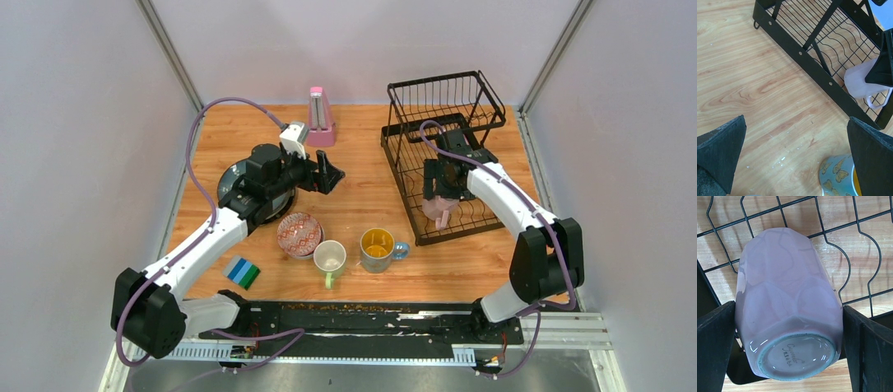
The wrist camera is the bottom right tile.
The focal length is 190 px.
- How far do the arm's fingertips sit from the pink mug seen at (787, 299)? Roughly is fine.
- 4 centimeters
